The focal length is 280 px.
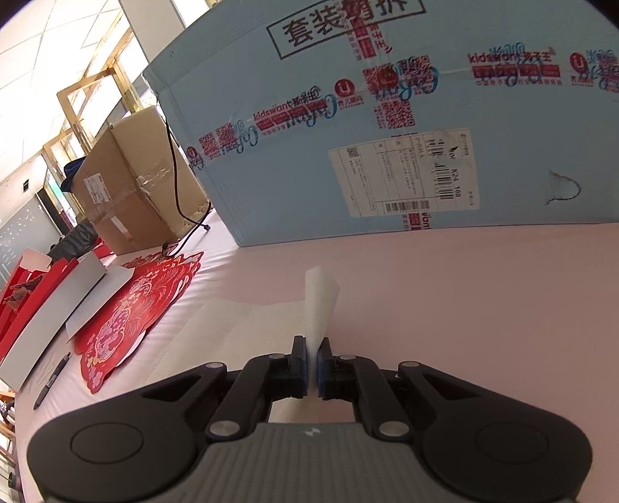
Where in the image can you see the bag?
(319,306)

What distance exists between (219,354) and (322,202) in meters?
0.179

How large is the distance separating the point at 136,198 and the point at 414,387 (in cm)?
59.4

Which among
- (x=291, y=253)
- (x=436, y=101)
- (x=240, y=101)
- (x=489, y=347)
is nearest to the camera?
(x=489, y=347)

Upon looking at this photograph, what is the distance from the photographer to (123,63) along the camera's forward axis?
6.775ft

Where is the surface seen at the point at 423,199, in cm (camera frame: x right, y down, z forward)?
(10.3, -6.8, 24.3)

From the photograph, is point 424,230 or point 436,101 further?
point 424,230

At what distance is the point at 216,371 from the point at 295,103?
23.2 cm

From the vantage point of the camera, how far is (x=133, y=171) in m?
0.451

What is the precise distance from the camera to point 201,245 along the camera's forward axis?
0.472m

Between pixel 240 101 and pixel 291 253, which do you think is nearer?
pixel 240 101

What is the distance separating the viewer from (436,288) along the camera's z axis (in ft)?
0.670

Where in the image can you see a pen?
(52, 381)

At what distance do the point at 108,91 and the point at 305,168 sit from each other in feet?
13.286

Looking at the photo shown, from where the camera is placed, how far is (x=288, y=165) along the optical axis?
0.903 feet

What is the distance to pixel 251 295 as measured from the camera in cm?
29.5

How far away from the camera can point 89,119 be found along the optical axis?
9.250 feet

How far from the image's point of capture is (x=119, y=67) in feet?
6.749

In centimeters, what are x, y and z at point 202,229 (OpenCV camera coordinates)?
(-21.2, -8.9, 54.1)
